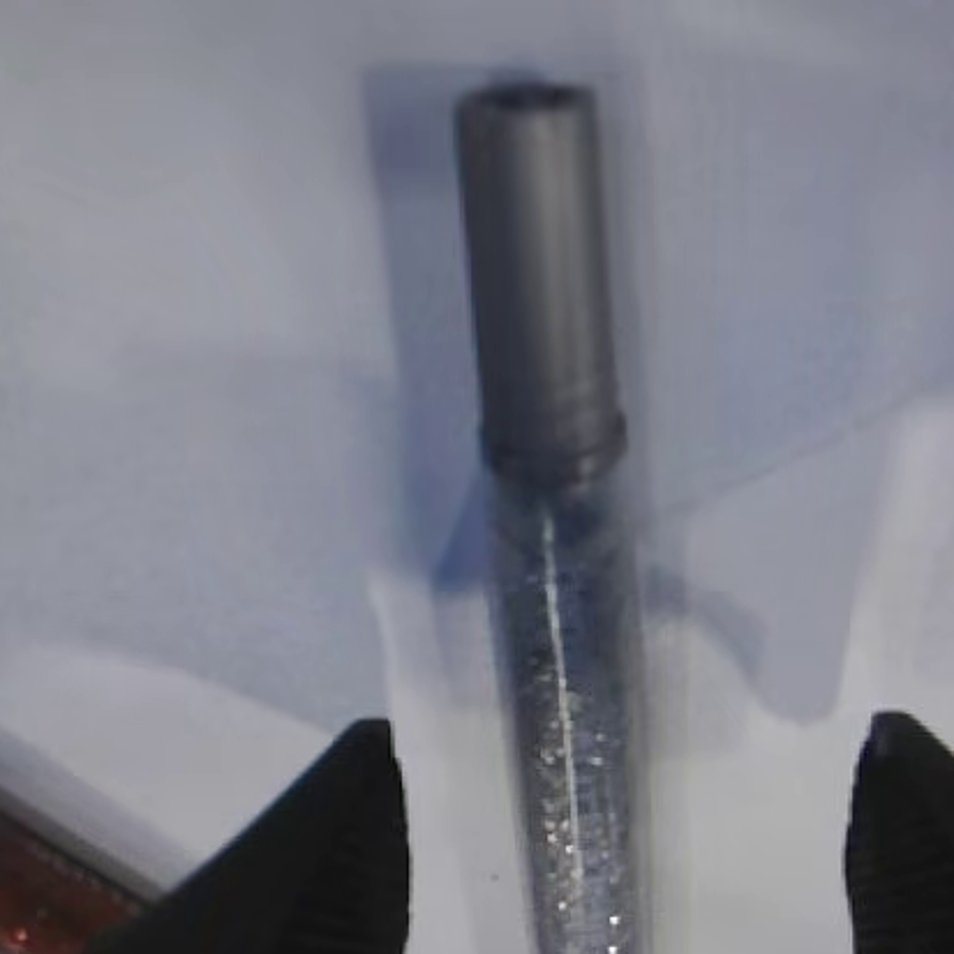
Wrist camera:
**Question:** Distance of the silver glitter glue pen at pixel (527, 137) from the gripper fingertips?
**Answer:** The silver glitter glue pen at pixel (527, 137) sits 63 mm from the gripper's fingertips.

